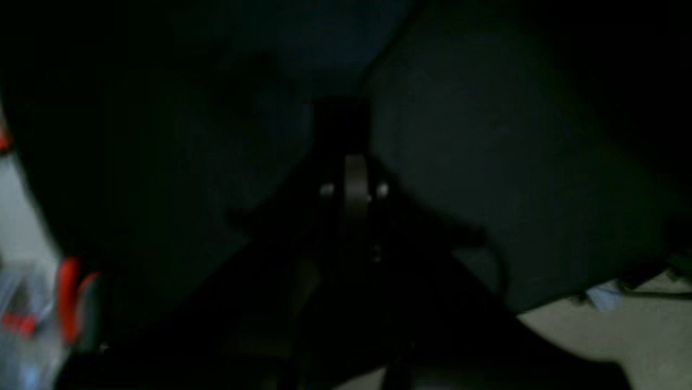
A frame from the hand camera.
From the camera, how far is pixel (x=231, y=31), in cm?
Roughly 21.9 centimetres.

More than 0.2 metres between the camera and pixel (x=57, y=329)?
Yes.

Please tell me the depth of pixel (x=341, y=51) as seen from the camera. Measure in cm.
Roughly 19.6 centimetres.

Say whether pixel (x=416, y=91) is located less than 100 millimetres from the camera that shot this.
No.

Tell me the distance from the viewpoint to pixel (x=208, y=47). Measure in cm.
Roughly 22.7 centimetres.

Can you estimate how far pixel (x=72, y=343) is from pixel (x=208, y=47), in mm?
Roughly 322 millimetres.

